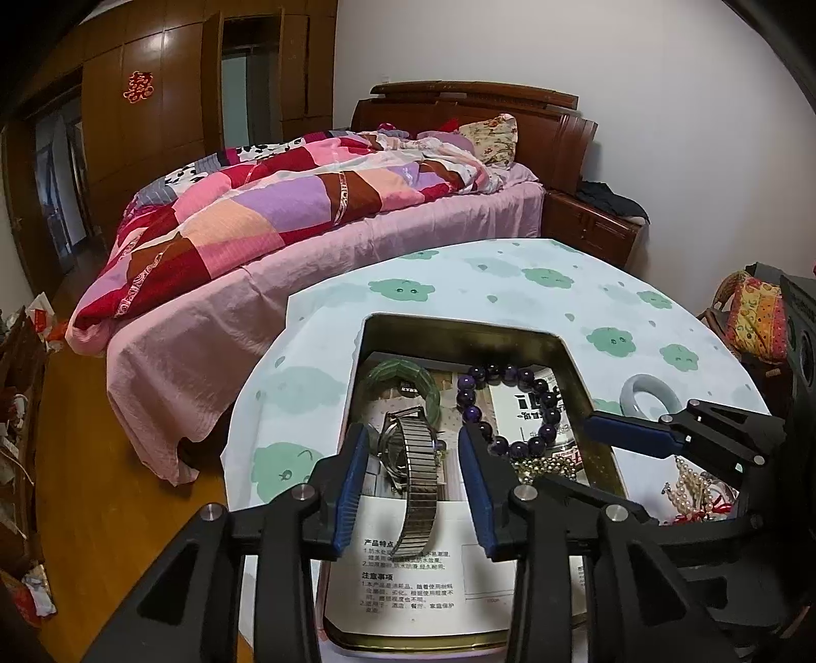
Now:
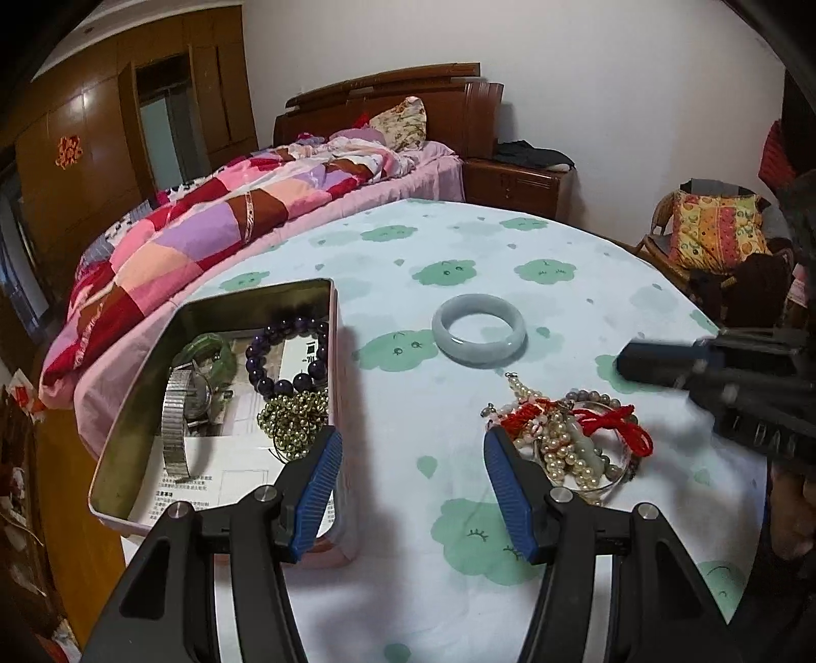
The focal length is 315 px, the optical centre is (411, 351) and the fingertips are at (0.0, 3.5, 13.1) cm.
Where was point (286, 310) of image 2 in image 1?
[486, 349]
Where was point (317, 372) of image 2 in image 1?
[549, 436]
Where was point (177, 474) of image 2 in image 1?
[410, 549]
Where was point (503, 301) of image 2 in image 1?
[666, 386]
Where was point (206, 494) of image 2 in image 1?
[445, 575]
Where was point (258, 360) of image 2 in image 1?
[476, 410]
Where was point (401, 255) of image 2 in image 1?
[569, 309]
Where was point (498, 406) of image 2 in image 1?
[672, 485]
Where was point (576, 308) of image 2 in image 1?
[702, 398]
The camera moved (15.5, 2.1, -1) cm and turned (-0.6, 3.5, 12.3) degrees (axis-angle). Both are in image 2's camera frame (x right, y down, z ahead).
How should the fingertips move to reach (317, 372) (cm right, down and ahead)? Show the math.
In image 1: (549, 436)
Lens distortion: too large to triangulate
Depth ≈ 20.8 cm
Right of the camera ≈ -6.4 cm
Down from the camera ≈ 1.4 cm
From the fingertips = (right, down, depth) - fingertips = (-6.4, 1.4, 20.8) - (0.0, 3.5, 13.1) = (-6.4, -2.1, 7.7) cm
Is that point where the fingertips would close? no
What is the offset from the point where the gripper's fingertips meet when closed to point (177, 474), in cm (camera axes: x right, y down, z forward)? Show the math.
In image 1: (410, 549)
Lens distortion: too large to triangulate
Depth ≈ 14.4 cm
Right of the camera ≈ -14.5 cm
Down from the camera ≈ 7.6 cm
From the fingertips = (right, down, depth) - fingertips = (-14.5, 7.6, 14.4) - (0.0, 3.5, 13.1) = (-14.5, 4.1, 1.3) cm
Is that point where the fingertips would close? no
